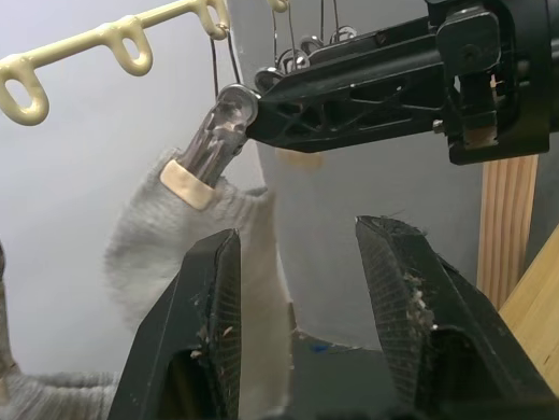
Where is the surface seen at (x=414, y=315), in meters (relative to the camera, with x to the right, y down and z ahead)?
(0.022, 0.017, 0.069)

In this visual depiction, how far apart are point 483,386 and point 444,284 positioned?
0.055ft

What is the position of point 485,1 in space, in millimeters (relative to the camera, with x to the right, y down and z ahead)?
(52, -53, 108)

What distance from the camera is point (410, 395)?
0.233 feet

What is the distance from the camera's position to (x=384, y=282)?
84 millimetres

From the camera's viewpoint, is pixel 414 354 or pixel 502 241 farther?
pixel 502 241

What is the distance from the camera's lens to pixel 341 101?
5.06 inches

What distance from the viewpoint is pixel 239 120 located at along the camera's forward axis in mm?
134

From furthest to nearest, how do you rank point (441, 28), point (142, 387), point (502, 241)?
point (502, 241) → point (441, 28) → point (142, 387)

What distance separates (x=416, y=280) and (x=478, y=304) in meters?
0.010

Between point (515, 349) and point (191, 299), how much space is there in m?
0.052

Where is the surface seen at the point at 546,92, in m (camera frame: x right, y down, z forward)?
(0.071, -0.031, 0.113)

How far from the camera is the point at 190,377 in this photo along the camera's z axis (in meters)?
0.065

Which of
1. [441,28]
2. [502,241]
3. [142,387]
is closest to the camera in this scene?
[142,387]

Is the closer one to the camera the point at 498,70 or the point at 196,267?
the point at 196,267

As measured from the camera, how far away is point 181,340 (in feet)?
0.215

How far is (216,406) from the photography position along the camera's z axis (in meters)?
0.068

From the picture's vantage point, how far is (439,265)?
0.251 feet

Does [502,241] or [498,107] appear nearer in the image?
[498,107]

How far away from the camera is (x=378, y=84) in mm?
123

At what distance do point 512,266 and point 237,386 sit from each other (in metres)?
0.415

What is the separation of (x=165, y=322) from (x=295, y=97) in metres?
0.084

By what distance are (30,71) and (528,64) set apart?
0.444ft
